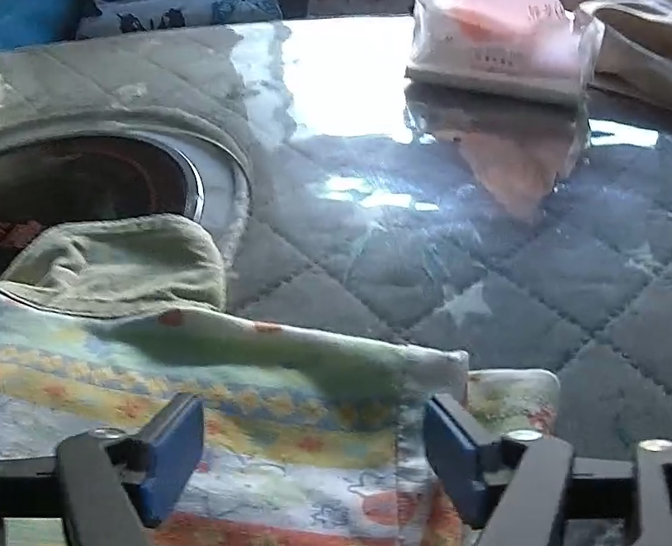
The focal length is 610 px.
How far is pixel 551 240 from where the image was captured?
265 mm

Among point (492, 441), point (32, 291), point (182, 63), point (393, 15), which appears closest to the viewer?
point (492, 441)

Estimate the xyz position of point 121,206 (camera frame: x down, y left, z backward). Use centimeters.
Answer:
(-3.6, 11.6, -31.7)

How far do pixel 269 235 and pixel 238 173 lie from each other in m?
0.066

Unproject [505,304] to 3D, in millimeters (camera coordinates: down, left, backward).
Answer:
(12, -67, -235)

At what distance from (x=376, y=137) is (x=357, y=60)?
0.129 m

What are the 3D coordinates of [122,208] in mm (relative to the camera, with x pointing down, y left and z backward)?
(-34, 115, -315)

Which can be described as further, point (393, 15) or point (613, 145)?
point (393, 15)

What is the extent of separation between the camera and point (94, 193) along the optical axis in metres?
0.332

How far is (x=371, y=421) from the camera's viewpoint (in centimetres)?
18.2

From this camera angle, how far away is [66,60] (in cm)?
52.7

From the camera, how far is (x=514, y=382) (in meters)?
0.184

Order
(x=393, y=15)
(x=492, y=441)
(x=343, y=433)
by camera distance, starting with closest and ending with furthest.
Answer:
(x=492, y=441)
(x=343, y=433)
(x=393, y=15)

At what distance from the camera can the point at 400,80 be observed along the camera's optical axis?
0.413 meters

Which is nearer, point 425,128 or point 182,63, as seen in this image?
point 425,128

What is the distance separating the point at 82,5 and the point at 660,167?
71.45 inches

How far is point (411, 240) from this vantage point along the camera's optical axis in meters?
0.270

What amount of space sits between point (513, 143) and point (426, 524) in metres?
0.243

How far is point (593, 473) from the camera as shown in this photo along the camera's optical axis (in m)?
0.082

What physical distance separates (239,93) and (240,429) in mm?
293

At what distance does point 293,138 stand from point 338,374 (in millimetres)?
199

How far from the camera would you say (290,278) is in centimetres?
25.6

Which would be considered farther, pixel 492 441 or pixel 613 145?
pixel 613 145
